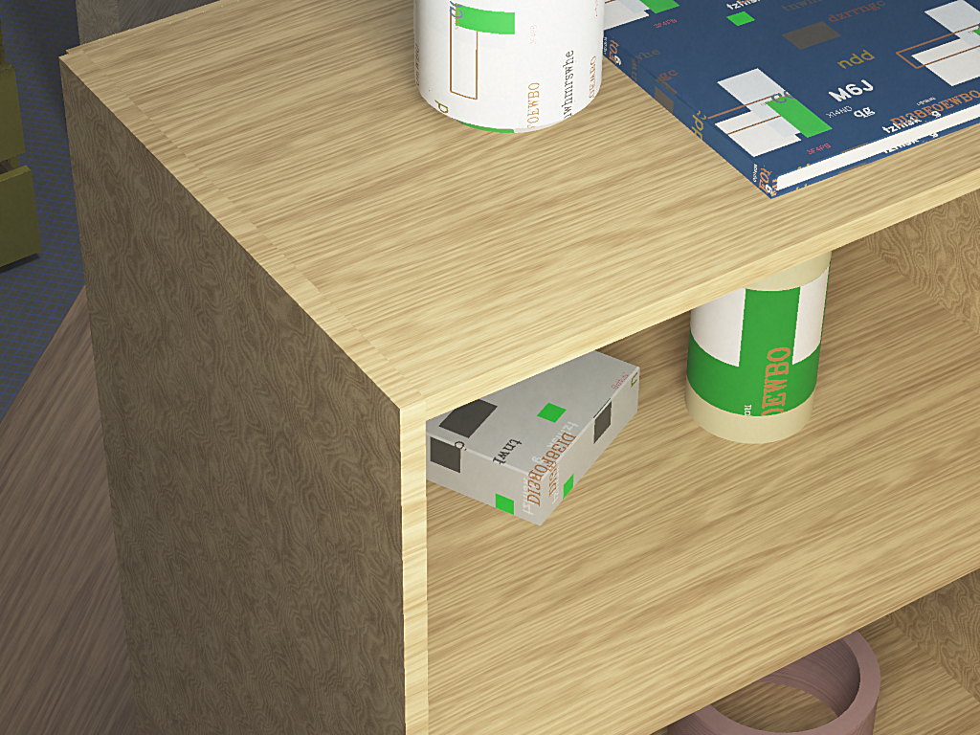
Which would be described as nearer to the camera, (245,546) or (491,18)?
(491,18)

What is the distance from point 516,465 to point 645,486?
6.1cm

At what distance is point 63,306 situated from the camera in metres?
2.87

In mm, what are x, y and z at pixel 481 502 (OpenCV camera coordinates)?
(-3, 54, 1023)

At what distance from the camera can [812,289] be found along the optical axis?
101.0 cm

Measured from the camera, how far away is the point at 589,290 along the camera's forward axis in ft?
2.65

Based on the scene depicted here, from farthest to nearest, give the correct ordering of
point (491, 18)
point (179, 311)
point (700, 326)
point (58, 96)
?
point (58, 96) > point (700, 326) > point (179, 311) > point (491, 18)

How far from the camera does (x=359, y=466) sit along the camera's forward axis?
2.645 ft

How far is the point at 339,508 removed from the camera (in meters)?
0.83

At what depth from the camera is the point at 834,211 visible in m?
0.84

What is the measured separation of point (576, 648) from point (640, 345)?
18.4 centimetres

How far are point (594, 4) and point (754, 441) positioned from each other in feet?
0.85

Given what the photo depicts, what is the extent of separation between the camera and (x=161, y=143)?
86.9cm

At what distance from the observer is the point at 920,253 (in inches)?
44.28

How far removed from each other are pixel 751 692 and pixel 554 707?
0.967 feet

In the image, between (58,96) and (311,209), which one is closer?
(311,209)

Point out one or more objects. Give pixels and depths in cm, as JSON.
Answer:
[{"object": "box", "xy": [533, 434], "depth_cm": 101.7}]

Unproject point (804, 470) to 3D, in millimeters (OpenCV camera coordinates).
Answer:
(128, 42, 1040)
